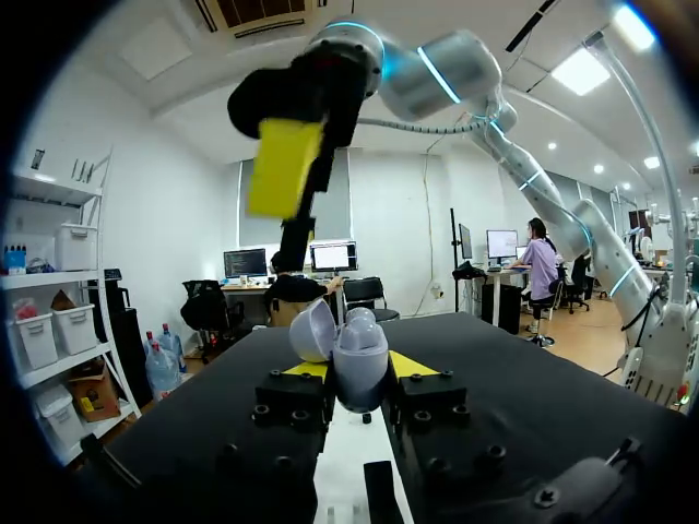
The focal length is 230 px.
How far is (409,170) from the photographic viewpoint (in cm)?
293.6

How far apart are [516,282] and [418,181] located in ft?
6.837

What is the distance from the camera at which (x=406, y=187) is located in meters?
2.937

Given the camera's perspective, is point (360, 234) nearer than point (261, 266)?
No

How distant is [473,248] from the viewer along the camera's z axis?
2832 millimetres

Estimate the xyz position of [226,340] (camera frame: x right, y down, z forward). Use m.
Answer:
(-1.475, 0.814, 2.143)

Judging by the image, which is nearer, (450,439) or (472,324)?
(450,439)

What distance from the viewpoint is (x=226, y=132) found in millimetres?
1944

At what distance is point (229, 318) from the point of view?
6.177 feet

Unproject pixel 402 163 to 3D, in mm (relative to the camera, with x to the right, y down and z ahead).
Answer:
(586, -1431, 2928)

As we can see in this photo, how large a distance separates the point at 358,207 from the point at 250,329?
203.3 centimetres

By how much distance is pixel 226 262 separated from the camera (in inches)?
99.82

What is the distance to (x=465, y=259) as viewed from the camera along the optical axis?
217.7cm

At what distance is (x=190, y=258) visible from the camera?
2094 millimetres

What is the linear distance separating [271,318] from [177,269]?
129.2cm

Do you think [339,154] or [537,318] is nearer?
[537,318]

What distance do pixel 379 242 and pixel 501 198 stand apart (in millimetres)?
2006

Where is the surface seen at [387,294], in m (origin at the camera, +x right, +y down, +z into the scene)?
(0.348, 0.358, 2.937)

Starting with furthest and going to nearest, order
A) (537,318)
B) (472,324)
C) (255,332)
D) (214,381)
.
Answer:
(537,318), (255,332), (472,324), (214,381)

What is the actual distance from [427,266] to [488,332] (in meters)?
2.561

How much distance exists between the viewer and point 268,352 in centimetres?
46.9

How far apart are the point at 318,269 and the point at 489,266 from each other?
6.696 ft

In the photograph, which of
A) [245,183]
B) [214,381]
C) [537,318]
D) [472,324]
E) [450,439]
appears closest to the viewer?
[450,439]
